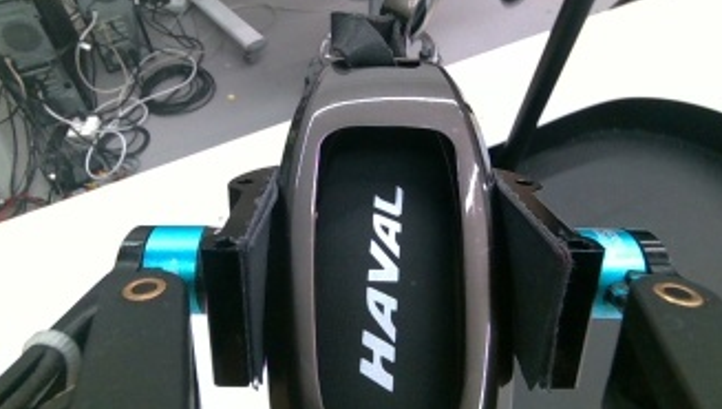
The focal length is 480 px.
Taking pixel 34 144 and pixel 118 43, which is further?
pixel 118 43

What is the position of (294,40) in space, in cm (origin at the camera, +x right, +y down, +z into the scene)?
(-21.9, -53.8, 154.6)

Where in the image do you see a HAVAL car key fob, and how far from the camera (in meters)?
(385, 273), 0.080 meters

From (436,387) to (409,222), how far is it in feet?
0.087

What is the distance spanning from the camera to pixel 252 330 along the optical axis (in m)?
0.072

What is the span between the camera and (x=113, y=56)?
1.384m

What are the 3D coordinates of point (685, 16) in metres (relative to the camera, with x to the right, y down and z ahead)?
(0.312, -0.181, 0.469)

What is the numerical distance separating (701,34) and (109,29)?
1425 millimetres

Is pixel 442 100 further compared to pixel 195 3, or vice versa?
pixel 195 3

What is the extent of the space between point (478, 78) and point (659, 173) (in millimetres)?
159

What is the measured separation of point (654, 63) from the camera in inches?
15.55

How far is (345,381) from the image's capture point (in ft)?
0.244

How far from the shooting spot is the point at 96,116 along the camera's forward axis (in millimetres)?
1273

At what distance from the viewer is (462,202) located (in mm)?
83

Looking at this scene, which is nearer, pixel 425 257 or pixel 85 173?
pixel 425 257

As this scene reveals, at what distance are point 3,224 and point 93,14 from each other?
1.225 metres

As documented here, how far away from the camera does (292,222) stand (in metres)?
0.082

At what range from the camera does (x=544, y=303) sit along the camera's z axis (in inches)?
2.84
